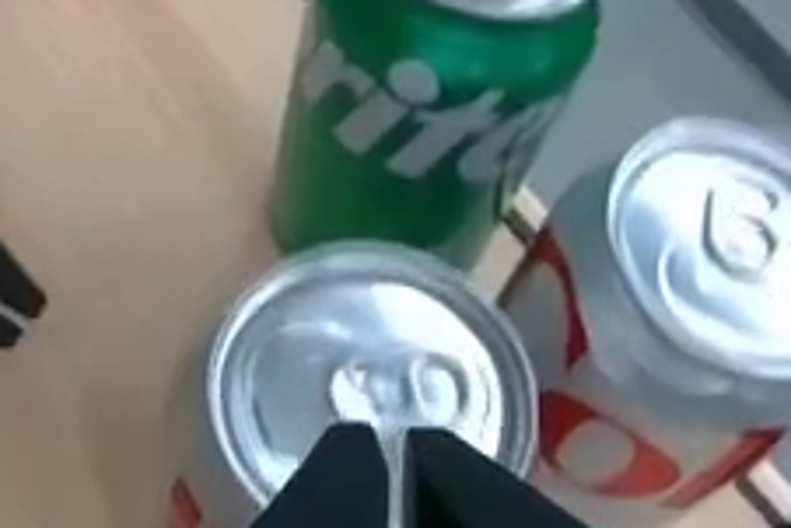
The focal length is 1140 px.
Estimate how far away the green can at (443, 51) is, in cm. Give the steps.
True size ≈ 5.9 cm
Edge pixels: (306, 24), (574, 78)
Size in pixels = √((574 - 306)² + (78 - 24)²) = 273 px
Depth = focal length × true size / size in pixels = 1140 × 5.9 / 273 = 24.6 cm
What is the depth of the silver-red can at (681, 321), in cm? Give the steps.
True size ≈ 6.0 cm
Edge pixels: (570, 186), (779, 440)
Size in pixels = √((779 - 570)² + (440 - 186)²) = 329 px
Depth = focal length × true size / size in pixels = 1140 × 6.0 / 329 = 20.8 cm
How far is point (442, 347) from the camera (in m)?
0.189
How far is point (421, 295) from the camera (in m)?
0.193
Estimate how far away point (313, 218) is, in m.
0.302
